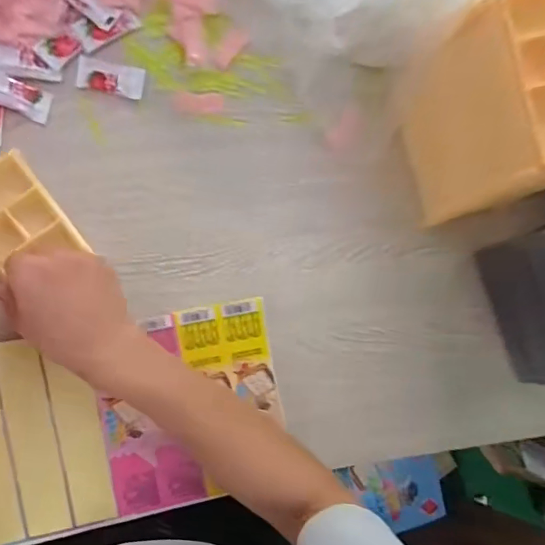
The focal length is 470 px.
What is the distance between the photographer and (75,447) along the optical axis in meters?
0.379

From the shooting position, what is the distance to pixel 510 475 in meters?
1.222

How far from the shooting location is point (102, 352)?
31.8 centimetres

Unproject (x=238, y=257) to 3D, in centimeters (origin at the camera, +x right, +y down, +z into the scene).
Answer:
(-3.5, -1.0, 45.5)

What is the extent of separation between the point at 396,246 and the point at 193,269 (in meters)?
0.202

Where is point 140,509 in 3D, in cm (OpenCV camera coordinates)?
(-11.7, 21.2, 37.9)

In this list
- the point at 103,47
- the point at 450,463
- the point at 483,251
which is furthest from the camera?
the point at 450,463

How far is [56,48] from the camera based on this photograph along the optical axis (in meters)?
0.434

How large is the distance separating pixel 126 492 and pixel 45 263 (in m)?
0.211

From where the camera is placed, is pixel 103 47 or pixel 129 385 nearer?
pixel 129 385

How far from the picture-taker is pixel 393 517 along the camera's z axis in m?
0.850

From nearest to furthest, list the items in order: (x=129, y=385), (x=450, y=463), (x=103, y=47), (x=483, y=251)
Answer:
(x=129, y=385) < (x=103, y=47) < (x=483, y=251) < (x=450, y=463)

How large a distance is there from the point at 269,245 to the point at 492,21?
227mm

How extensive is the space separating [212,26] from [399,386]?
0.389 m

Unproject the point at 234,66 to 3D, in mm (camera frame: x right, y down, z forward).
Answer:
(-41, -182, 479)

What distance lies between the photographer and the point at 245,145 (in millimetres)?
477

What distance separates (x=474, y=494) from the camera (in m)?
1.271

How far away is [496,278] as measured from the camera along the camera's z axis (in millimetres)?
495

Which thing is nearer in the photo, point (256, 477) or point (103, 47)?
point (256, 477)

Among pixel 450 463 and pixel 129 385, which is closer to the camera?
pixel 129 385

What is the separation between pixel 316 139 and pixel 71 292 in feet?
0.922

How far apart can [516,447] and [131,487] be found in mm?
1083

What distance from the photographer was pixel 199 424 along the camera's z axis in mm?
347
